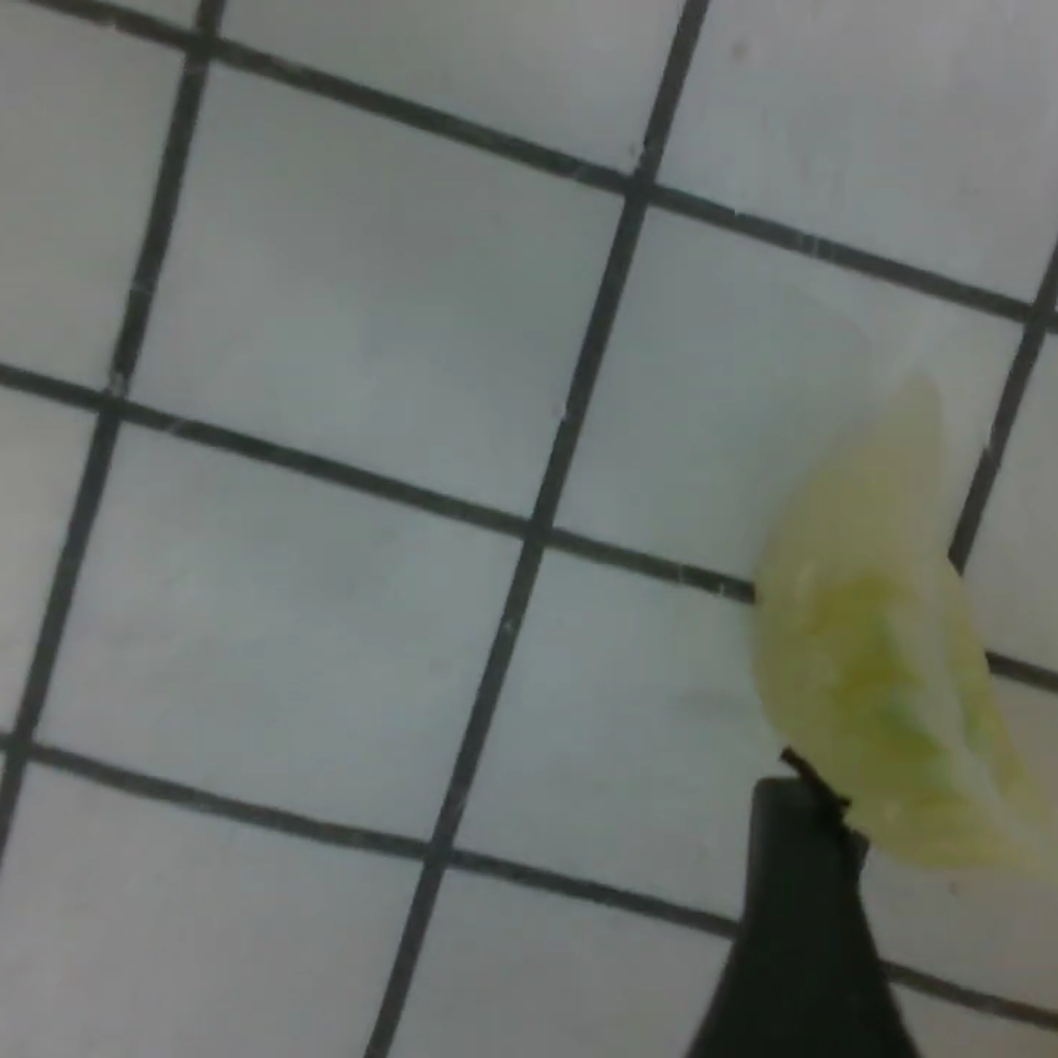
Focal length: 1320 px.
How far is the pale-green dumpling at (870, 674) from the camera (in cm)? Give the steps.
True size ~ 2.7 cm
Edges: (766, 709), (978, 638)
Size in pixels = sqrt((978 - 766)**2 + (709 - 638)**2) = 224 px
Depth = focal length * true size / size in pixels = 1320 * 2.7 / 224 = 15.9 cm
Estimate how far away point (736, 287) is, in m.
0.146
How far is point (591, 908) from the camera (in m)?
0.155
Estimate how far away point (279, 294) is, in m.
0.142
